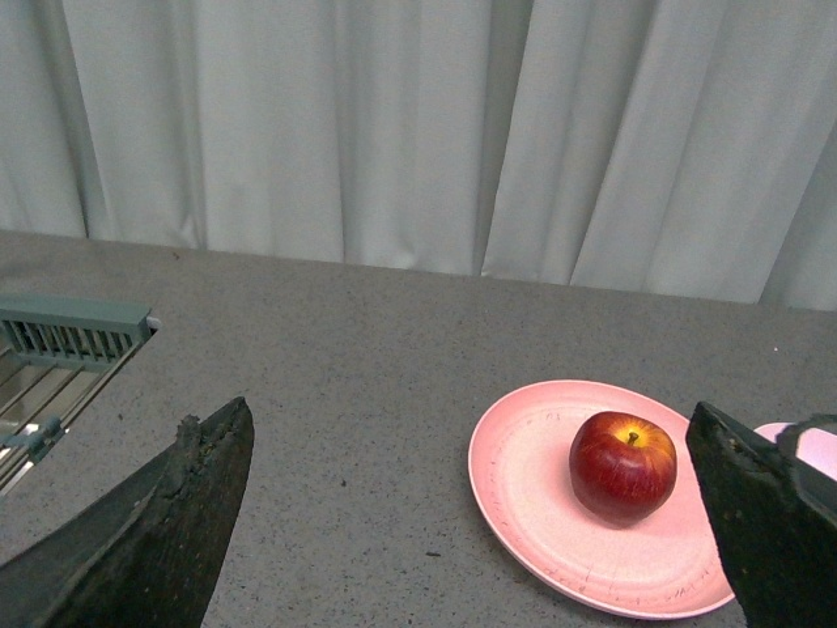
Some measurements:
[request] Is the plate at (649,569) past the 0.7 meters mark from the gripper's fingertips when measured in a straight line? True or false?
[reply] false
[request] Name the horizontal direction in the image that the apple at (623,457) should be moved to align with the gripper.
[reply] left
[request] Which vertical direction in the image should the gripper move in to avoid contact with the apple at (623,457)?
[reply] up
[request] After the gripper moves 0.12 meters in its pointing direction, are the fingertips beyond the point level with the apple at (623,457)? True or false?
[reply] false
